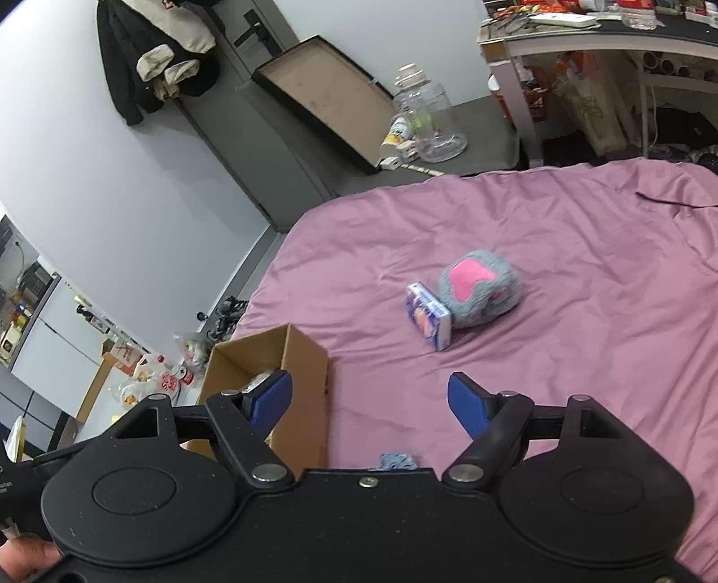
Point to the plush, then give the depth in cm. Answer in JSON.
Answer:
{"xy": [480, 287], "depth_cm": 32.6}

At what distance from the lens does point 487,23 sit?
472 millimetres

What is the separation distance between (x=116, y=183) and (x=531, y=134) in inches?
58.80

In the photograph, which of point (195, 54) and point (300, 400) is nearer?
point (300, 400)

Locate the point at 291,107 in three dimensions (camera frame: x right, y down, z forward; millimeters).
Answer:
(-187, -453, 704)

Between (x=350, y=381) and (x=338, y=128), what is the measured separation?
0.636 meters

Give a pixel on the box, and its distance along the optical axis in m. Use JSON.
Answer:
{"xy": [305, 381], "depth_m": 0.371}

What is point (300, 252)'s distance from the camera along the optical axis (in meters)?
0.647

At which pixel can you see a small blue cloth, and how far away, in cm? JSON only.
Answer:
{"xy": [397, 461], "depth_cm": 30.1}

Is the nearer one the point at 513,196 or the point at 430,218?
the point at 513,196

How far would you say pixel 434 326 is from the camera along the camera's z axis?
36.1 centimetres

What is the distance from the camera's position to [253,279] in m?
1.629

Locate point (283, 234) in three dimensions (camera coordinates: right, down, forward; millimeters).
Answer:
(-469, -334, 1789)

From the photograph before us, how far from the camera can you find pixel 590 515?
0.124 ft

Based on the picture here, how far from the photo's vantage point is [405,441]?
1.060 ft

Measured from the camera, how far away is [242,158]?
4.708ft

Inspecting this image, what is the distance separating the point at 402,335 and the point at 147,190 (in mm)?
1372

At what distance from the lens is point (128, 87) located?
89.8 cm

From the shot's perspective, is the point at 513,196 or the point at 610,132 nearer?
the point at 513,196

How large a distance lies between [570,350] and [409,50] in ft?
3.065
